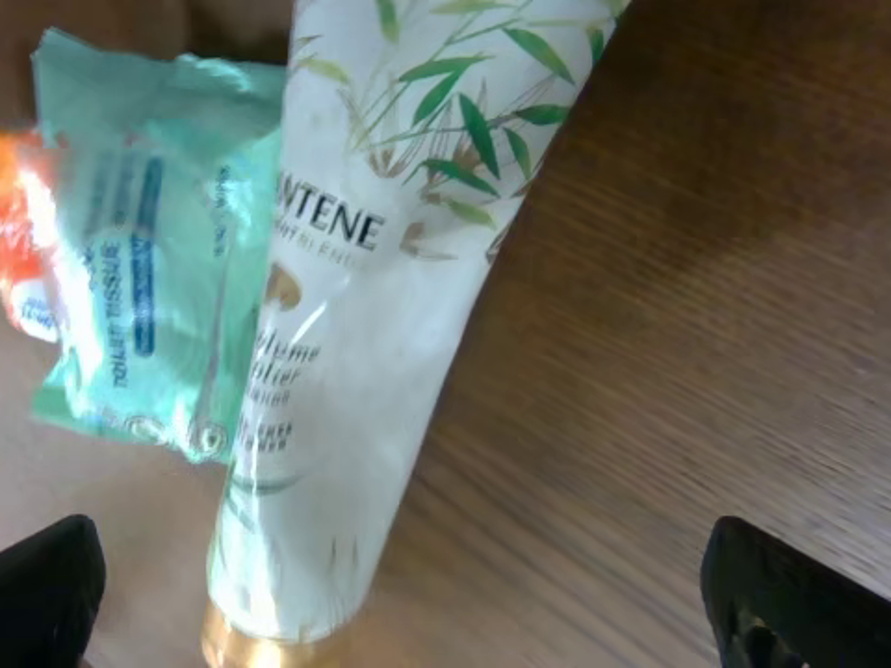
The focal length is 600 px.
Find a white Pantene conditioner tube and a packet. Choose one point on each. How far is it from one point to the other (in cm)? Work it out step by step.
White Pantene conditioner tube: at (433, 84), depth ≈ 9.7 cm
Packet: at (162, 128), depth ≈ 14.3 cm
Offset across the image ≈ 6.2 cm
Depth offset = 14.3 - 9.7 = 4.6 cm
Distance = √(offset across the image² + depth offset²) = √(6.2² + 4.6²) = 7.7 cm
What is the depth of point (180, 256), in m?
0.147
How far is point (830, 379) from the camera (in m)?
0.117
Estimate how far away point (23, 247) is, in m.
0.199
